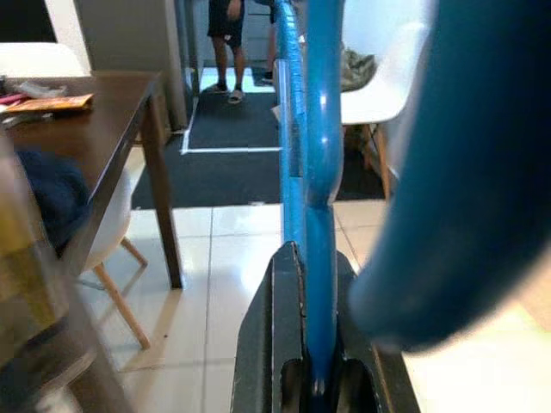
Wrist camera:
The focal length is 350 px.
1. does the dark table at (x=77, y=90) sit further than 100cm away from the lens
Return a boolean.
false
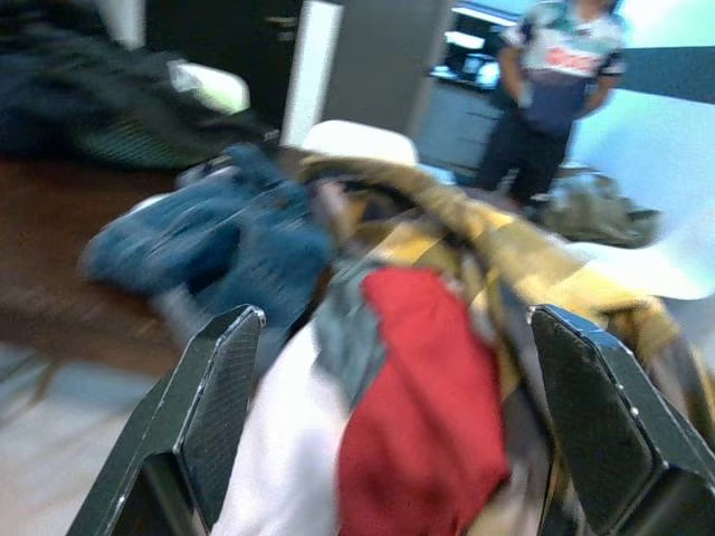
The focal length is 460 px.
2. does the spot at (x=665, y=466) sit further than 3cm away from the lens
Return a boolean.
true
